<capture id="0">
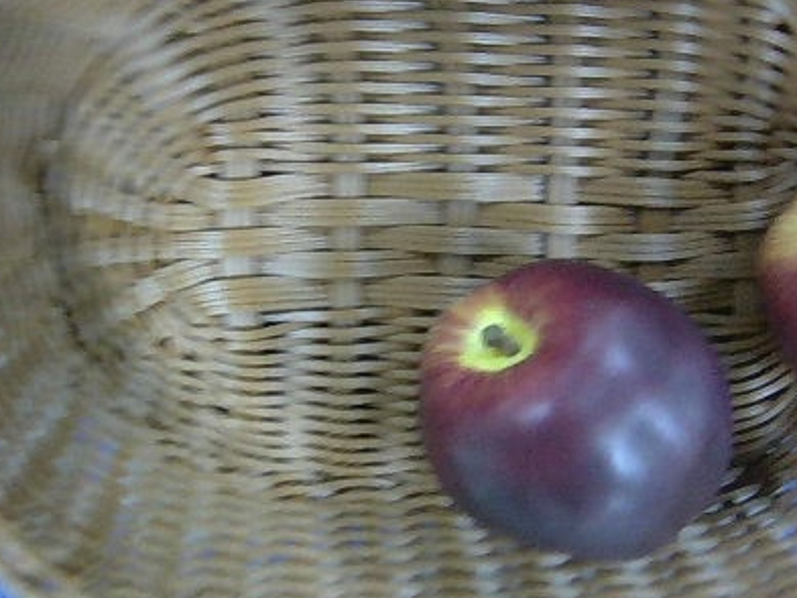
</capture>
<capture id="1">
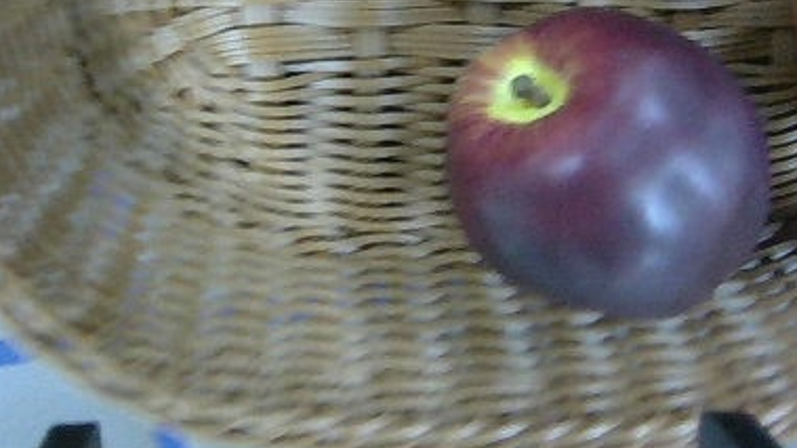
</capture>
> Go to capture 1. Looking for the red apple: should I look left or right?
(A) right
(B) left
A
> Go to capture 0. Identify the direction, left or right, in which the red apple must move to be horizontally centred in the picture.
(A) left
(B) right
A
